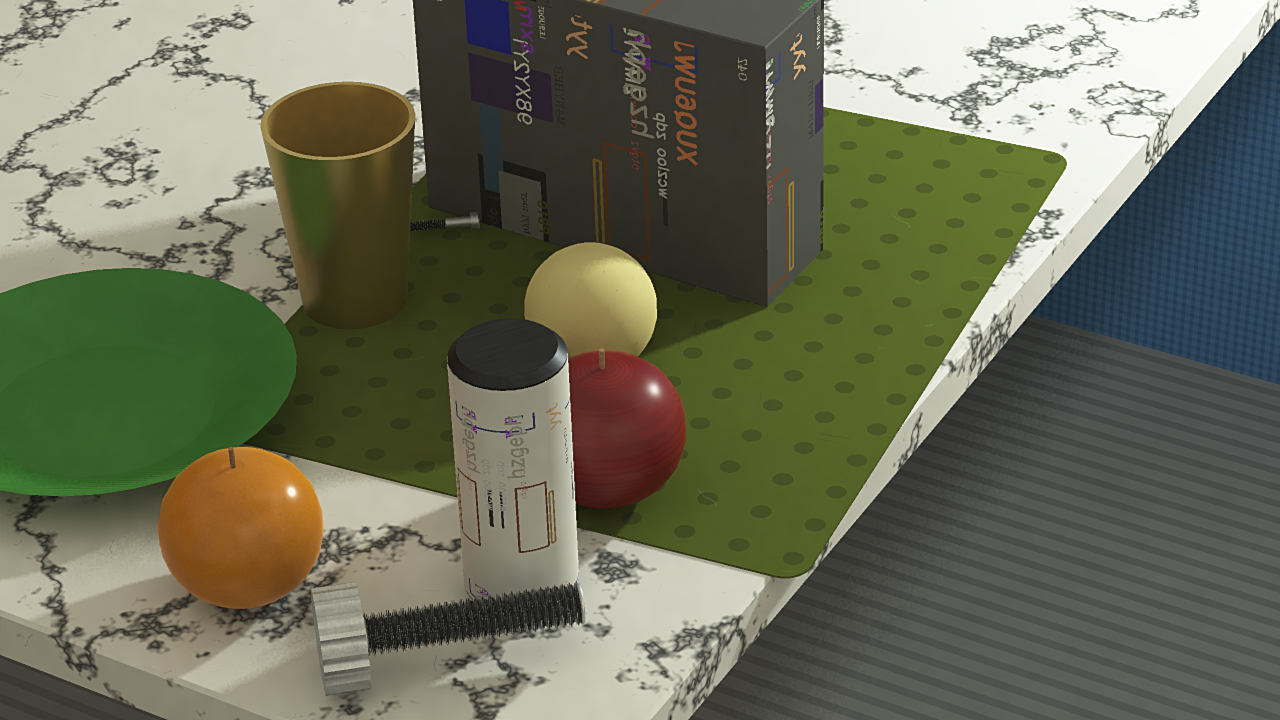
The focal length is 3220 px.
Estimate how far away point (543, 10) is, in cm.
164.6
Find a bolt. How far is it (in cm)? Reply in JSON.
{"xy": [449, 223], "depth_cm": 173.7}
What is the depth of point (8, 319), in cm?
165.1
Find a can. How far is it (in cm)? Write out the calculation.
Location: (513, 457)
Edges: (504, 318), (525, 589)
Span in pixels = √((525 - 504)² + (589 - 318)²) = 272 px
Actual span ≈ 12.5 cm
Depth = focal length · actual span / span in pixels = 3220 · 12.5 / 272 = 148.0 cm
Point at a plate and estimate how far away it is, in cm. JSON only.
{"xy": [131, 377], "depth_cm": 162.9}
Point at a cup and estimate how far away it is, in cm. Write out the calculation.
Location: (345, 197)
Edges: (337, 82), (337, 328)
Span in pixels = 328 - 82 = 246 px
Actual span ≈ 12.7 cm
Depth = focal length · actual span / span in pixels = 3220 · 12.7 / 246 = 166.2 cm
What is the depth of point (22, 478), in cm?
155.0
